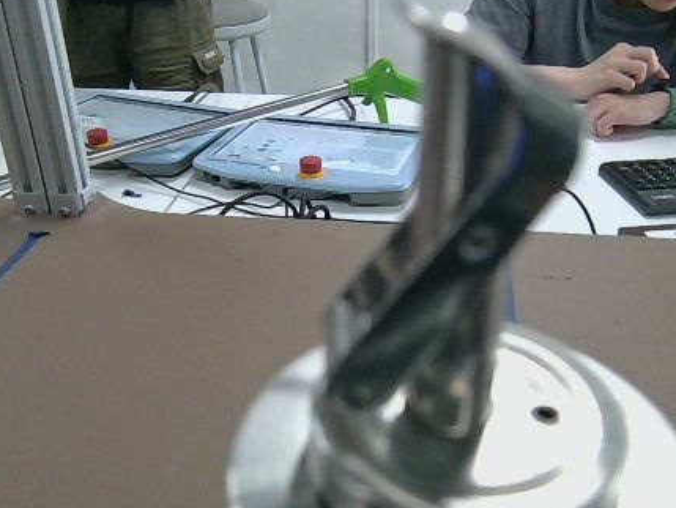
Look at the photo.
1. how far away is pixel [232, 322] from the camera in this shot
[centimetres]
52.2 cm.
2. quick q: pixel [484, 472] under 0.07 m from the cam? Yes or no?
No.
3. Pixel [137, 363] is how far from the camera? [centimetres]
48.1 cm.
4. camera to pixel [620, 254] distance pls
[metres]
0.602 m.
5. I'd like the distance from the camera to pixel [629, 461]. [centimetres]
15.8 cm.
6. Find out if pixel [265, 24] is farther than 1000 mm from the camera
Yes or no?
Yes.
